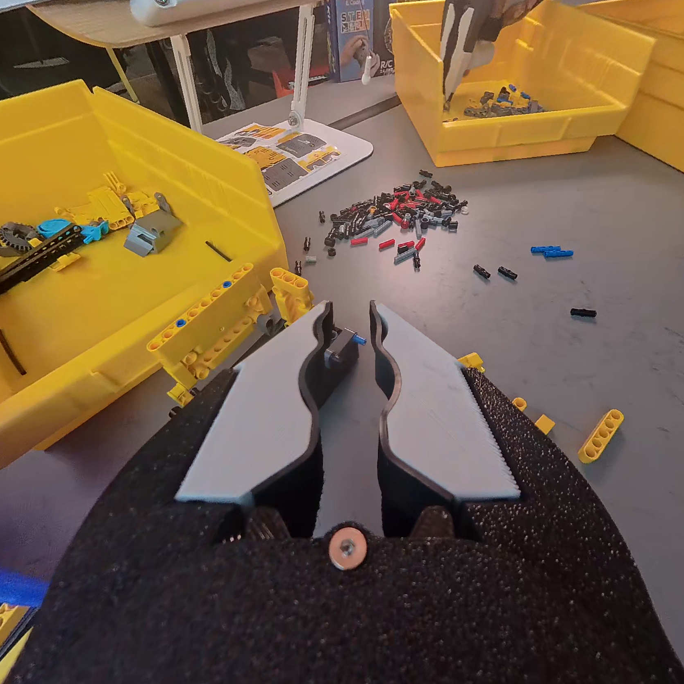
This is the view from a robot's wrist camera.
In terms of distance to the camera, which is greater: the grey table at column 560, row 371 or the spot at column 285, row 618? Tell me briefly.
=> The more distant is the grey table at column 560, row 371.
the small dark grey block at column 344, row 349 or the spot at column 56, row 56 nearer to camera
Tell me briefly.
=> That would be the small dark grey block at column 344, row 349.
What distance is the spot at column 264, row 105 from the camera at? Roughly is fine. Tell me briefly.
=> It's roughly 54 centimeters from the lens.
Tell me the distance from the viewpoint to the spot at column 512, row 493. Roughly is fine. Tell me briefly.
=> The camera is 6 centimeters from the spot at column 512, row 493.
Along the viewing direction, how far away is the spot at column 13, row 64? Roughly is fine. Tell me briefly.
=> About 164 centimeters from the camera.
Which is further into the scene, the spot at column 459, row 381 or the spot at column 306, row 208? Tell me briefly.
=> It would be the spot at column 306, row 208.
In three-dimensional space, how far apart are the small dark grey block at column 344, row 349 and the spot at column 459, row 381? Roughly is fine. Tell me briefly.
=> ~12 centimeters
